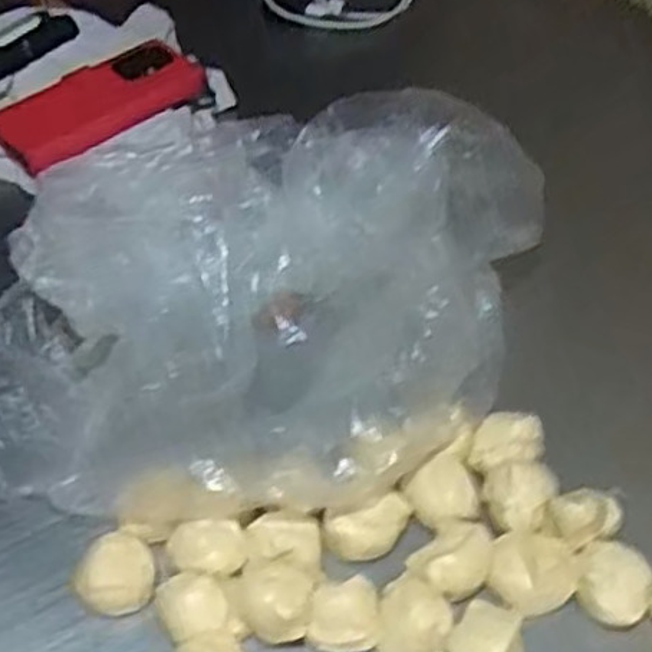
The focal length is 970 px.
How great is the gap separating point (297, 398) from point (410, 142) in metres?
0.176

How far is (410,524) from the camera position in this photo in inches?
22.61

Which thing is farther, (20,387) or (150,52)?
(150,52)

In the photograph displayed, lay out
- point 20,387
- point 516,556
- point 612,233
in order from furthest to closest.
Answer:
point 612,233 > point 20,387 > point 516,556

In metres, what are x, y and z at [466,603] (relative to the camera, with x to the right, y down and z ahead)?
(0.077, 0.152, 0.532)

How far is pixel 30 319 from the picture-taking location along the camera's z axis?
649 mm

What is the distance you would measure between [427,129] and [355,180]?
0.210 feet

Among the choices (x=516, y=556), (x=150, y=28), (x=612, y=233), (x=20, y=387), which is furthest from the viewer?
(x=150, y=28)

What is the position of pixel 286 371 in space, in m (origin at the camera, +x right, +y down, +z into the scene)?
(-0.026, 0.029, 0.628)

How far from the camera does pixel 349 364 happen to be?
0.587m

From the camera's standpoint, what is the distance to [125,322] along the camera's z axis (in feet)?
1.826

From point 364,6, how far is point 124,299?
1.520ft

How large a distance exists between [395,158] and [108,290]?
0.197 meters

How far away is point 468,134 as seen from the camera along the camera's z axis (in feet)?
1.935

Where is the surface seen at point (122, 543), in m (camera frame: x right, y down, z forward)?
(-0.113, 0.120, 0.539)

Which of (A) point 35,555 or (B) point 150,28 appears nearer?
(A) point 35,555

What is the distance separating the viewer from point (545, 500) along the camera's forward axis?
553 millimetres

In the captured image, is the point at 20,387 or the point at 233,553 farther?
the point at 20,387

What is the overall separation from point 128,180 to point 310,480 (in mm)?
228

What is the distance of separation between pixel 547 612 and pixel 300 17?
0.588 metres

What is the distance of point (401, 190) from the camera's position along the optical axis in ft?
1.983

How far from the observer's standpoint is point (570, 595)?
0.535m

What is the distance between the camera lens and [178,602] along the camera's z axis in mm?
520
